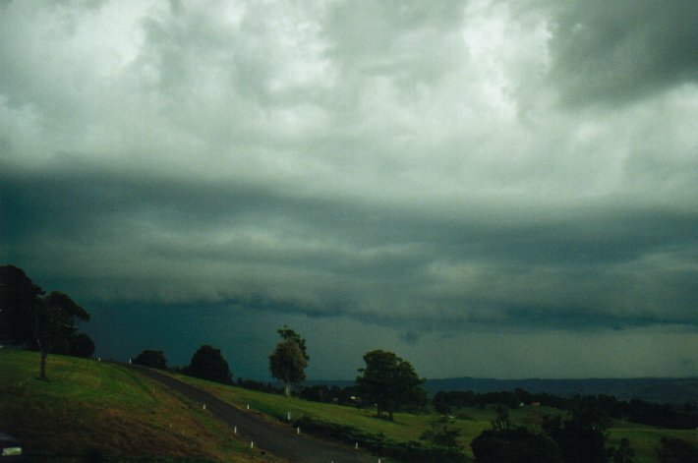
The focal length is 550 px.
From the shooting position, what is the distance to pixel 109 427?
107ft

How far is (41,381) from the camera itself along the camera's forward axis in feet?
161

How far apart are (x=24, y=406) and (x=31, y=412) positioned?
1.15 meters

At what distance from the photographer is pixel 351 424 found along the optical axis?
7556cm

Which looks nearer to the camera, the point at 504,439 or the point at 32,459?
the point at 32,459

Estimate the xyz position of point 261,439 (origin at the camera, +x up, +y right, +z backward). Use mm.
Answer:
(-20391, -8512, -53375)

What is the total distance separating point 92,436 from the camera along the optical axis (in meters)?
29.6

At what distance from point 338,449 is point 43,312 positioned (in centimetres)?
3094

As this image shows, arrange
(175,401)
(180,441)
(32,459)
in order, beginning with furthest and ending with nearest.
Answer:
(175,401)
(180,441)
(32,459)

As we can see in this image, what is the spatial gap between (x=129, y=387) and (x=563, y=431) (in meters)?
46.6

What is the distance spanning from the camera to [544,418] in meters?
55.9

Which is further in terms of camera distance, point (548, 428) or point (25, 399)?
point (548, 428)

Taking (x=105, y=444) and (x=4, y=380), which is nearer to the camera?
(x=105, y=444)

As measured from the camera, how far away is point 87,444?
28.0m

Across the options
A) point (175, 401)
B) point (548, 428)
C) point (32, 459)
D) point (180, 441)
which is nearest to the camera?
point (32, 459)

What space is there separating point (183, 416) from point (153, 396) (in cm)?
1012

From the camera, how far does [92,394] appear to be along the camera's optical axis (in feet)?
164

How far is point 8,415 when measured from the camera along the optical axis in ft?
92.5

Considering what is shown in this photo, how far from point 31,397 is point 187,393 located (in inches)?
1767

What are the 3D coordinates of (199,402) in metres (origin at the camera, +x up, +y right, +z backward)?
(-21.97, -19.25, -70.06)

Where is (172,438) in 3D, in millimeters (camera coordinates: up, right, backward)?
(-13510, -11493, -35531)

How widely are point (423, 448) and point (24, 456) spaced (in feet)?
138

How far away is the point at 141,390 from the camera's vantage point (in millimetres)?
64000
